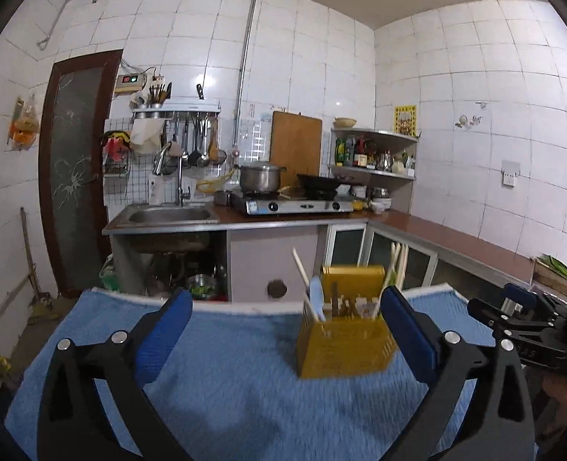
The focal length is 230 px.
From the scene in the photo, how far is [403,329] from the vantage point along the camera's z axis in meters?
0.080

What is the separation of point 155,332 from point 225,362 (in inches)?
12.20

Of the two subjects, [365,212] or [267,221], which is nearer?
[267,221]

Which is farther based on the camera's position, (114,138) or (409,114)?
(409,114)

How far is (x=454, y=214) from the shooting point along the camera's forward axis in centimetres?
134.0

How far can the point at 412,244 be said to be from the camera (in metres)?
1.128

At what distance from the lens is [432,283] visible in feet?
3.361

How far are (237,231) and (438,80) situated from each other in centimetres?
189.9

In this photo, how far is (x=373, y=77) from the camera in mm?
1815

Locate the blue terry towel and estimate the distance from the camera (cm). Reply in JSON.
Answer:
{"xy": [229, 379], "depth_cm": 28.9}

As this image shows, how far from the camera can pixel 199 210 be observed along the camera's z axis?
1.268 meters

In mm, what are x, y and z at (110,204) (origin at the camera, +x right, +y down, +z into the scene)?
(-1187, -166, 1240)

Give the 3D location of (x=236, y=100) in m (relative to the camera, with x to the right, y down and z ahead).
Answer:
(-0.329, -0.904, 1.403)

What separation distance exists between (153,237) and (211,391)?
91.7 cm

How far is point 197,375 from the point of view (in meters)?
0.283

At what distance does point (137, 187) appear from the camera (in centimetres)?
129.5

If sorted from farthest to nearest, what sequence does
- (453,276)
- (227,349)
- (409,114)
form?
(409,114) > (453,276) > (227,349)

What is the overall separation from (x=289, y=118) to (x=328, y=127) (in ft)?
1.241

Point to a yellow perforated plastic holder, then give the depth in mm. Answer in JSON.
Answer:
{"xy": [345, 345], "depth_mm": 283}
